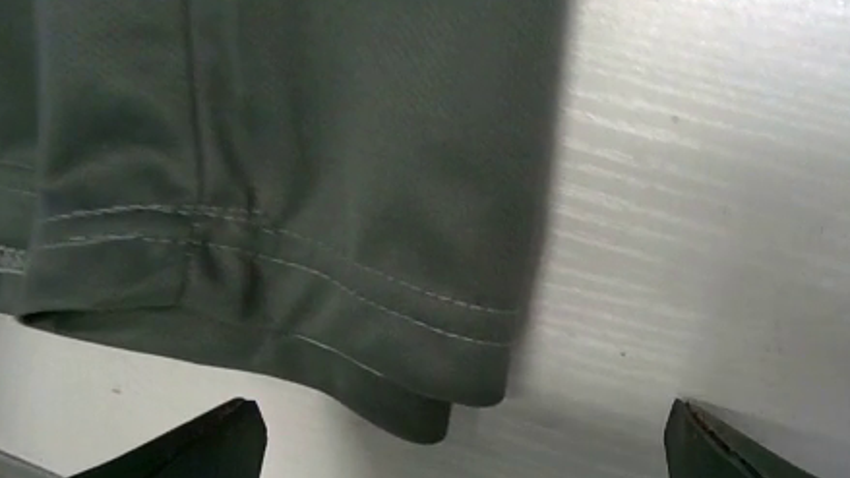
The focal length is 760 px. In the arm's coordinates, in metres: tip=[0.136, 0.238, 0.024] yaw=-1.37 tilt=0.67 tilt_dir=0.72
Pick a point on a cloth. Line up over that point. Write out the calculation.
Cloth: at (217, 115)
Spot straight below the gripper: (493, 395)
Offset right in the image ≈ -0.054 m
Offset up in the image ≈ 0.058 m
Image right, in the arm's axes = (cos(yaw), sin(yaw)) = (cos(-1.37), sin(-1.37)) = (0.199, -0.980)
Image up, in the arm's axes = (-sin(yaw), cos(yaw)) = (0.980, 0.199)
Move = offset right * image right + offset up * image up = -0.054 * (0.199, -0.980) + 0.058 * (0.980, 0.199) = (0.046, 0.064) m
Target = tip + move = (0.136, 0.238) + (0.046, 0.064) = (0.182, 0.302) m
Length of the move = sqrt(0.046^2 + 0.064^2) = 0.079 m
Lined up before moving (within 0.02 m)? 0.079 >= 0.02, so no
